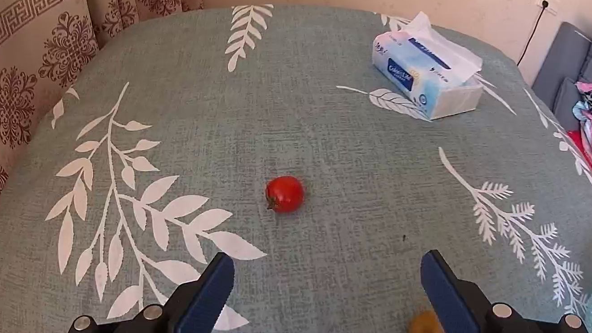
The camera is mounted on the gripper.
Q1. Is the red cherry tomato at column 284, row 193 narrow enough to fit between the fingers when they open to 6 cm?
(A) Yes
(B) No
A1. A

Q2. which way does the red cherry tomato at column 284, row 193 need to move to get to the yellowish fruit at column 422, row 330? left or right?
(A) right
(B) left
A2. A

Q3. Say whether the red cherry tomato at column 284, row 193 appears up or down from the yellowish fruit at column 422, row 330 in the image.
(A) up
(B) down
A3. A

